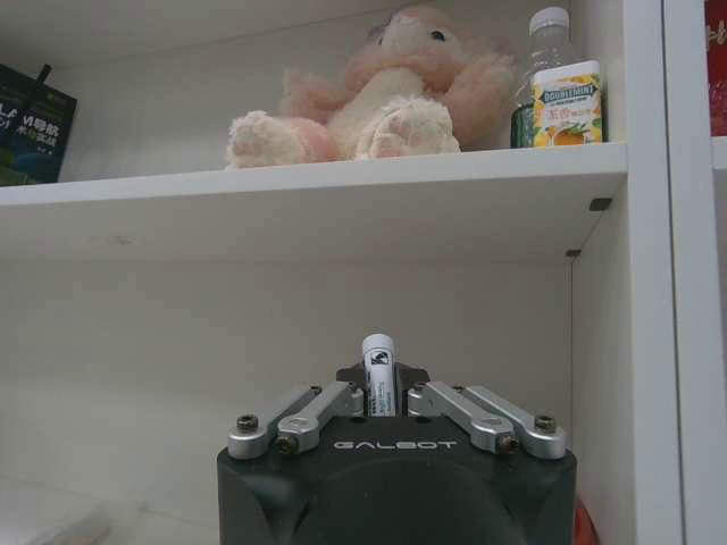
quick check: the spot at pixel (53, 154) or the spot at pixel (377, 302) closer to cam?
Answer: The spot at pixel (377, 302).
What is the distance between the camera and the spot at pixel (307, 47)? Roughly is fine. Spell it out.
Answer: Sixty-two centimetres.
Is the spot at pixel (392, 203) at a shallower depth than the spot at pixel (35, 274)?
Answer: Yes.
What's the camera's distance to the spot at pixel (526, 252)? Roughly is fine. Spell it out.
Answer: Forty-three centimetres.
